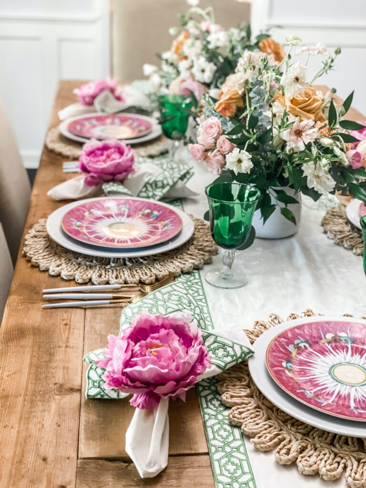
| depth at the green glass goblet @ column 229, row 227 | 158 cm |
| the white dinner plate @ column 115, row 252 depth estimate | 170 cm |
| camera range to the stacked plate @ column 119, row 228 | 181 cm |
| the green glass goblet @ column 229, row 227–the white dinner plate @ column 115, row 252 distance | 25 cm |
